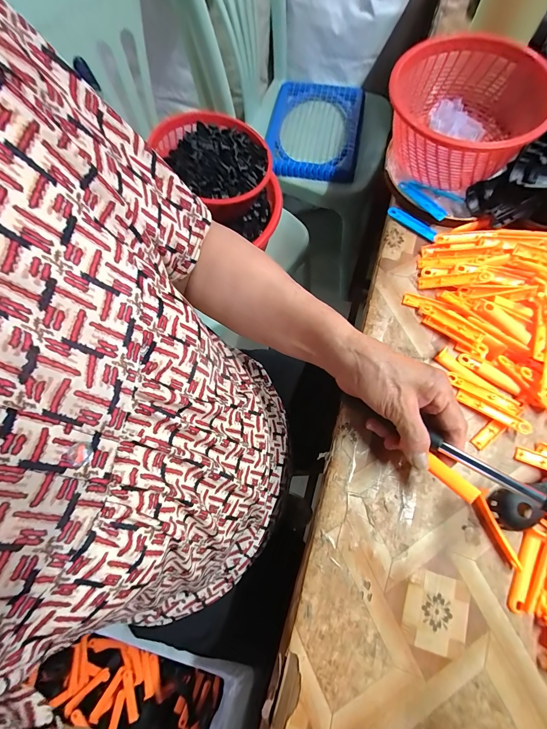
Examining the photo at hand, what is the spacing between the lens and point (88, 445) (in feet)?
0.57

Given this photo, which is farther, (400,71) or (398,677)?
(400,71)

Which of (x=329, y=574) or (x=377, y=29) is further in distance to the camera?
(x=377, y=29)

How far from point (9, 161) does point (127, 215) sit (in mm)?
63

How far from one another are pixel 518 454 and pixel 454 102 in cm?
44.6

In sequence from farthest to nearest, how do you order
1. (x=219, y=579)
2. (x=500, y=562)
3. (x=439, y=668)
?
(x=219, y=579) → (x=500, y=562) → (x=439, y=668)

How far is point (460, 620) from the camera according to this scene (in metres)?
0.23

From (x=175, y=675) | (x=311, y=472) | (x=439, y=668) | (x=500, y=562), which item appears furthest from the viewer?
(x=311, y=472)

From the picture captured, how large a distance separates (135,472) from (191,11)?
79.5 cm

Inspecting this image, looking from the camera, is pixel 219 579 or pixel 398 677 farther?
pixel 219 579

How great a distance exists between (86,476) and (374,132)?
1.37 meters

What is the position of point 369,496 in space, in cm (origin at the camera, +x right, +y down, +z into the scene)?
(9.8, 13.6, 27.6)

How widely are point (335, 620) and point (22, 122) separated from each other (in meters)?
0.40

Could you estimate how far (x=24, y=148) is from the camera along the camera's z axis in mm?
172

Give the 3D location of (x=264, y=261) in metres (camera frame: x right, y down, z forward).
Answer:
(-0.006, -0.101, 0.331)

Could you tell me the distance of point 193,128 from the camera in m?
0.68

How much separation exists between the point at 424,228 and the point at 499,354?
0.19 m

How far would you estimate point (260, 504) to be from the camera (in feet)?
1.02

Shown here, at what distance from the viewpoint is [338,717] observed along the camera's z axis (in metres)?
0.21

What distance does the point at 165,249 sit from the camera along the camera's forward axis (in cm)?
28.0

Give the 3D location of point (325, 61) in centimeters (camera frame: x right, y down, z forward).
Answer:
(15.6, -81.3, 92.8)

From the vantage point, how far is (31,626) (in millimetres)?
159

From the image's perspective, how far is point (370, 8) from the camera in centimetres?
81.7
